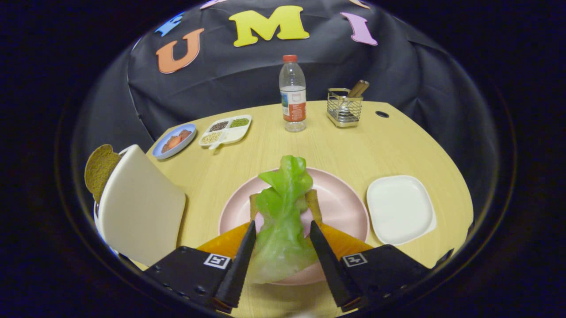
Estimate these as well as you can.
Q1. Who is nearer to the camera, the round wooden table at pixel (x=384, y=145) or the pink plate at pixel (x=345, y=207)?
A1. The pink plate

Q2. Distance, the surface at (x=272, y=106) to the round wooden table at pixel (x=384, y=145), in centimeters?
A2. 46.7 centimeters

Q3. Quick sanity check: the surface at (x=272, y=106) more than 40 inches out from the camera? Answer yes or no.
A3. No

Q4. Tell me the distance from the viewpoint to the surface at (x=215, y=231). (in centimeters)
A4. 18.2 centimeters

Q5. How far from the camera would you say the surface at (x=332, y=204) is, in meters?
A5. 0.202 meters

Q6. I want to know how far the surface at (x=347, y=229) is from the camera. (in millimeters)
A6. 167 millimeters

